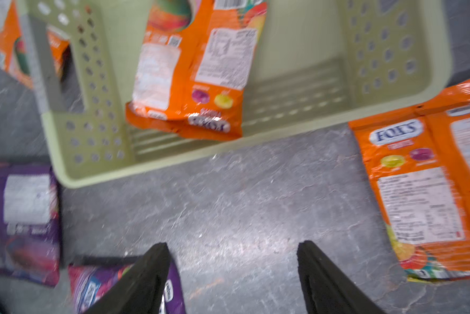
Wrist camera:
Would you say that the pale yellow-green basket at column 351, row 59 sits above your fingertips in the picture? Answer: yes
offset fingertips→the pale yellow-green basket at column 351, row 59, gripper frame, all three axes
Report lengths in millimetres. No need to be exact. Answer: 120mm to the right / 88mm up / 144mm forward
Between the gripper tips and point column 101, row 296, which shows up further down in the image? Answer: point column 101, row 296
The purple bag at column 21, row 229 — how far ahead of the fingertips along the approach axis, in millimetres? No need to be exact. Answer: 108mm
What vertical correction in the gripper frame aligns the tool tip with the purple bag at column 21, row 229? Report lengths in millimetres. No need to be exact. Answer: 102mm down
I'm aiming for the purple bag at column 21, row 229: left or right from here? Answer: left
